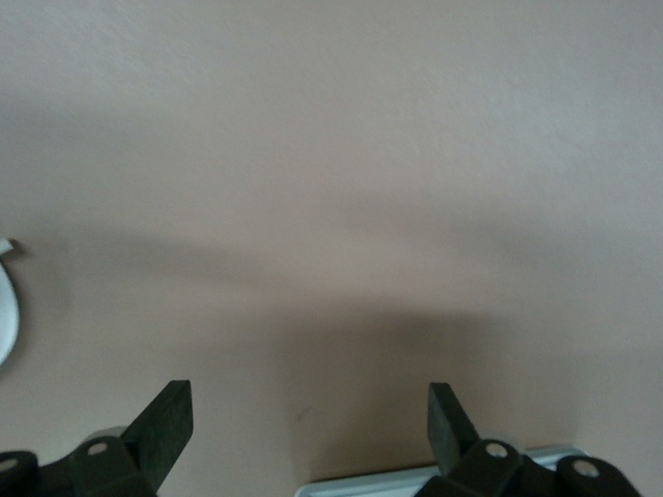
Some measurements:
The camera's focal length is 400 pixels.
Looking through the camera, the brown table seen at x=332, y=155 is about 292 mm away.
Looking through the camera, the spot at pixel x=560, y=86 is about 288 mm away.
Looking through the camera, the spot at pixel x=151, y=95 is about 270 mm away.
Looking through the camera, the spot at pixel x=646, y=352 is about 371 mm away.
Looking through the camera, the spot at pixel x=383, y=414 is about 368 mm away.
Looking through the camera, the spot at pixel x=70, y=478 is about 97 mm away.
